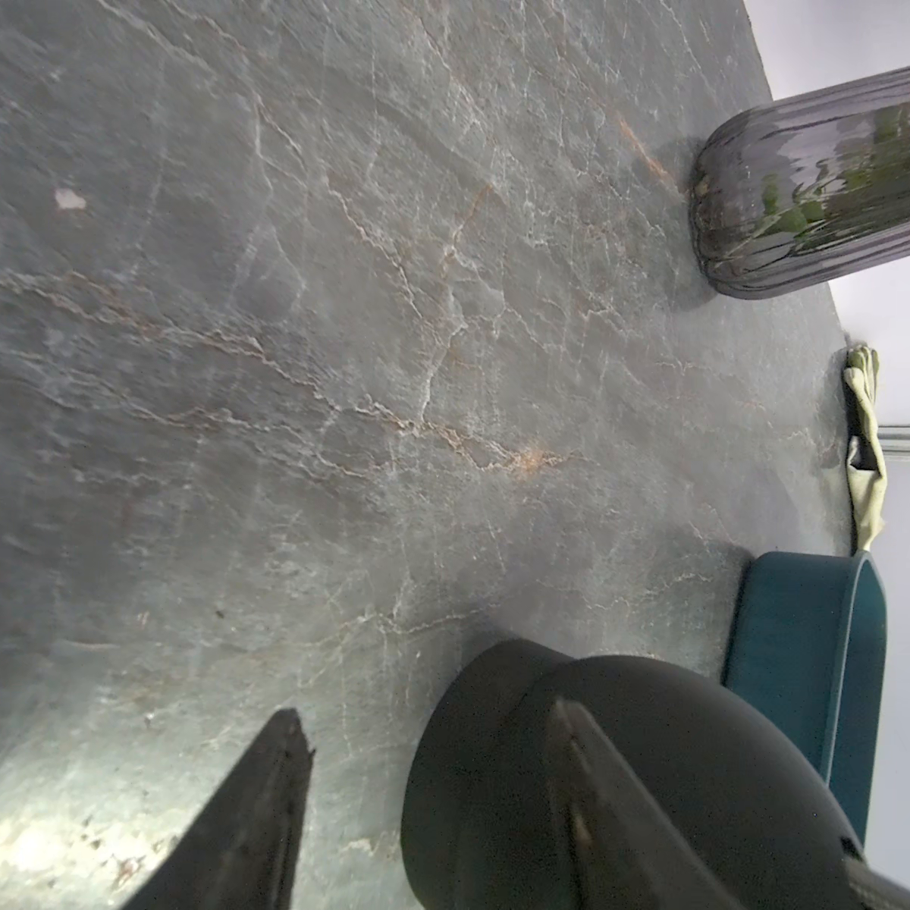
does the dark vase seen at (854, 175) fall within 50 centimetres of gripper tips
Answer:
yes
